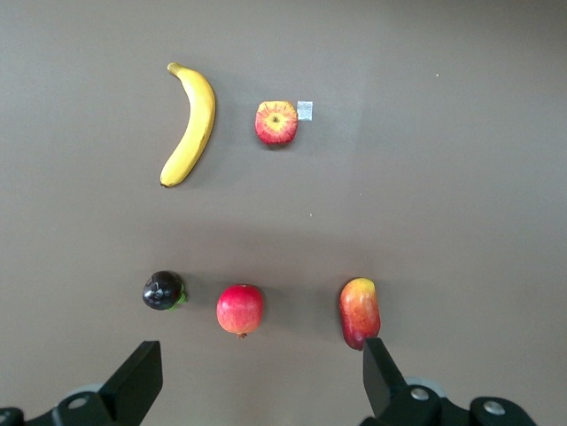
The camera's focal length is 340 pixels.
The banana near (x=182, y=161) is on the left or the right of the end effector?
Left.
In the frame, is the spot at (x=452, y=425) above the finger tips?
No.
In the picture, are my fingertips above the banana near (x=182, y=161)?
No.
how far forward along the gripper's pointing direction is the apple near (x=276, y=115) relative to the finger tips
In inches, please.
13.9 inches.
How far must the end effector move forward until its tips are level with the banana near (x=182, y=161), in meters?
0.376 meters.
